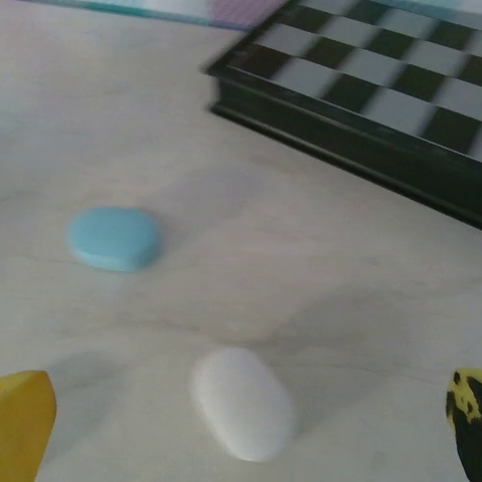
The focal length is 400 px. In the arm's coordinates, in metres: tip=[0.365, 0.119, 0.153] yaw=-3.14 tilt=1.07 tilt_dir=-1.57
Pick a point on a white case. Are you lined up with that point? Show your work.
White case: at (243, 403)
Where the gripper would land if lowered straight down: (250, 456)
Error right in the picture ≈ -0.003 m
Error up in the picture ≈ 0.024 m
Picture right, in the arm's axes = (cos(yaw), sin(yaw)) = (cos(-3.14), sin(-3.14)) = (-1.000, -0.002)
Picture up, in the arm's axes = (-sin(yaw), cos(yaw)) = (0.002, -1.000)
Move = error right × picture right + error up × picture up = -0.003 × (-1.000, -0.002) + 0.024 × (0.002, -1.000) = (0.003, -0.024) m
Goal = tip + move = (0.365, 0.119) + (0.003, -0.024) = (0.368, 0.095) m
Distance to move = √(0.003² + (-0.024)²) = 0.024 m
Lined up (within 0.02 m)? 0.024 ≥ 0.02, so no
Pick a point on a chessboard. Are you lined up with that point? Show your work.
Chessboard: at (409, 111)
Where the gripper would land if lowered straight down: (250, 456)
Error right in the picture ≈ 0.121 m
Error up in the picture ≈ 0.223 m
Picture right, in the arm's axes = (cos(yaw), sin(yaw)) = (cos(-3.14), sin(-3.14)) = (-1.000, -0.002)
Picture up, in the arm's axes = (-sin(yaw), cos(yaw)) = (0.002, -1.000)
Move = error right × picture right + error up × picture up = 0.121 × (-1.000, -0.002) + 0.223 × (0.002, -1.000) = (-0.121, -0.223) m
Goal = tip + move = (0.365, 0.119) + (-0.121, -0.223) = (0.244, -0.104) m
Distance to move = √((-0.121)² + (-0.223)²) = 0.254 m
Lined up (within 0.02 m)? 0.254 ≥ 0.02, so no
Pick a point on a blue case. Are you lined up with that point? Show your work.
Blue case: at (114, 238)
Where the gripper would land if lowered straight down: (250, 456)
Error right in the picture ≈ -0.087 m
Error up in the picture ≈ 0.126 m
Picture right, in the arm's axes = (cos(yaw), sin(yaw)) = (cos(-3.14), sin(-3.14)) = (-1.000, -0.002)
Picture up, in the arm's axes = (-sin(yaw), cos(yaw)) = (0.002, -1.000)
Move = error right × picture right + error up × picture up = -0.087 × (-1.000, -0.002) + 0.126 × (0.002, -1.000) = (0.087, -0.126) m
Goal = tip + move = (0.365, 0.119) + (0.087, -0.126) = (0.452, -0.007) m
Distance to move = √(0.087² + (-0.126)²) = 0.153 m
Lined up (within 0.02 m)? 0.153 ≥ 0.02, so no
